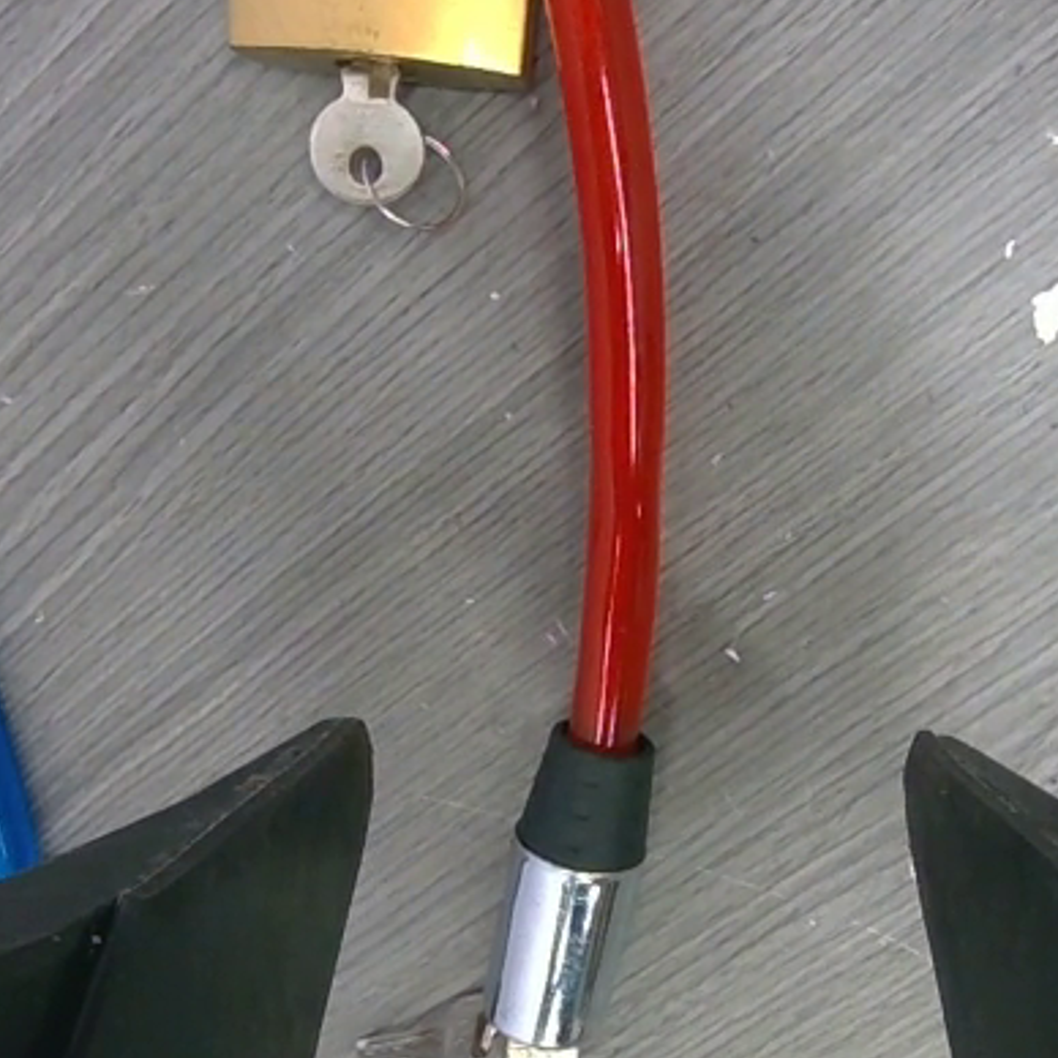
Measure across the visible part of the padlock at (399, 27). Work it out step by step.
Physical span ≈ 4.8 cm
Opposite edges: (230, 27), (533, 27)
Span in pixels = 533 - 230 = 303 px
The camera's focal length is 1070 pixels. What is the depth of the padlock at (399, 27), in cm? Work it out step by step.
Distance = focal length · physical span / span in pixels = 1070 · 4.8 / 303 = 17.0 cm
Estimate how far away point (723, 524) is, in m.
0.197
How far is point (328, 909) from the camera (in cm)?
13.2
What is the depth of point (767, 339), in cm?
18.8
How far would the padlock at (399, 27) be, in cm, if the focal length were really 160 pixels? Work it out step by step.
Distance = focal length · physical span / span in pixels = 160 · 4.8 / 303 = 2.5 cm
